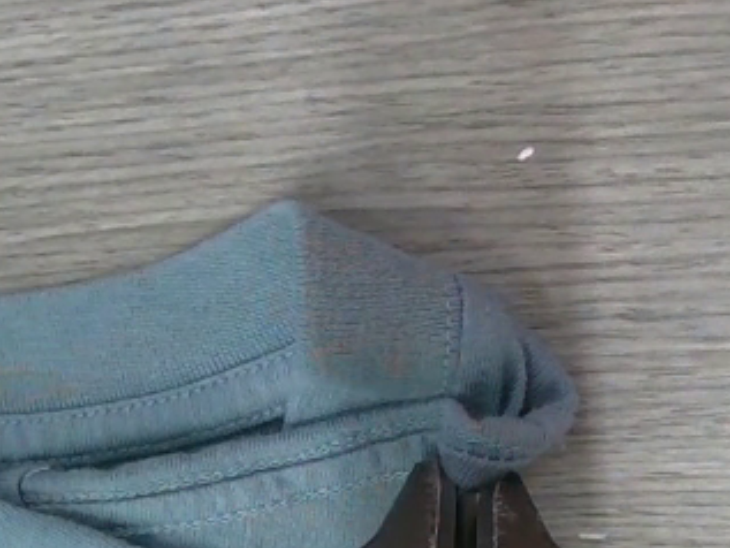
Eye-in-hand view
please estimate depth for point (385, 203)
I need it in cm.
14.6 centimetres

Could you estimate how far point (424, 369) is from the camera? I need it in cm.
14.2 centimetres

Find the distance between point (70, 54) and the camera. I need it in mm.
157 millimetres

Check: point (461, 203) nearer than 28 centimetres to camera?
Yes

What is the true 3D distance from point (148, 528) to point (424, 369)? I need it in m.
0.057 metres

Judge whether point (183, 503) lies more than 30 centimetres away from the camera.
No

